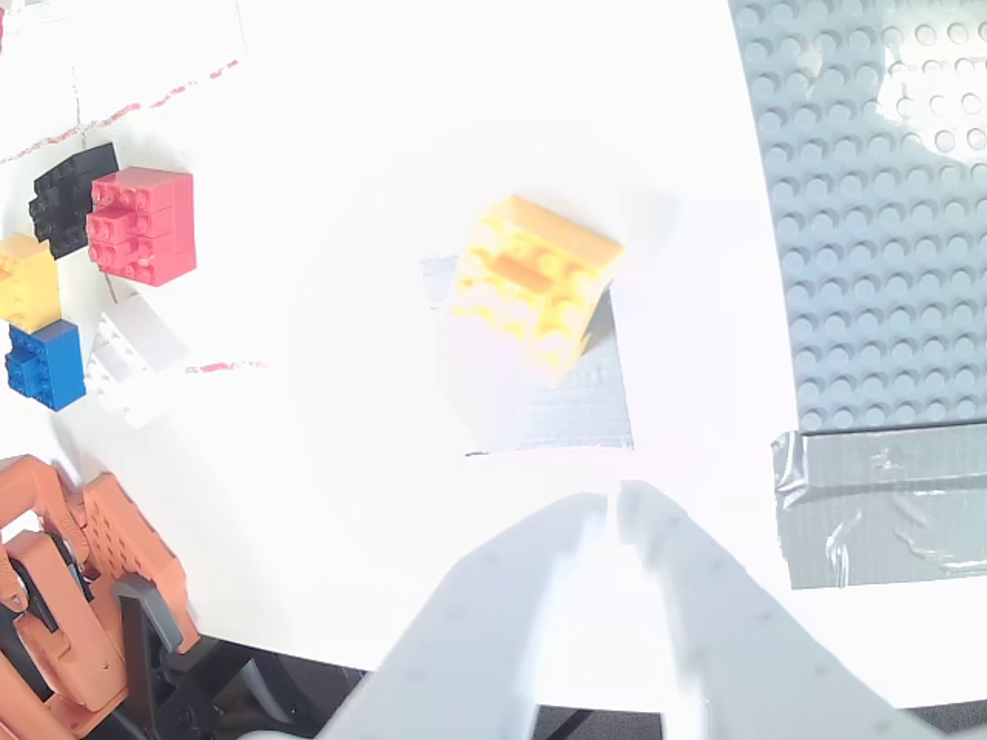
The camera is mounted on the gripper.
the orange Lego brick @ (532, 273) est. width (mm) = 32
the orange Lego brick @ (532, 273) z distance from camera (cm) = 19
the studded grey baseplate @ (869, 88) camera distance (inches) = 7
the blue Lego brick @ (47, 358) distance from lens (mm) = 288
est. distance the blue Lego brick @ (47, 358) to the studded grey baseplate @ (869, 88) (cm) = 31
